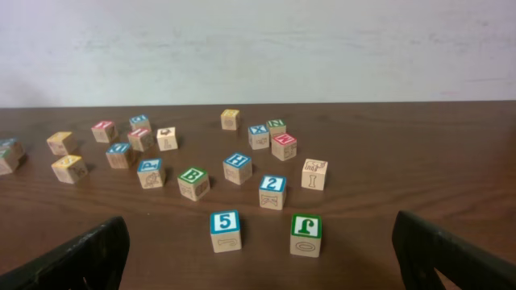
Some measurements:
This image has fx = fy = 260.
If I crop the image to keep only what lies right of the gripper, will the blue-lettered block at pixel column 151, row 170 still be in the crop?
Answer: no
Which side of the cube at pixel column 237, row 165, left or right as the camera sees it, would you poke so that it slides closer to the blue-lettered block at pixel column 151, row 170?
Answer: right
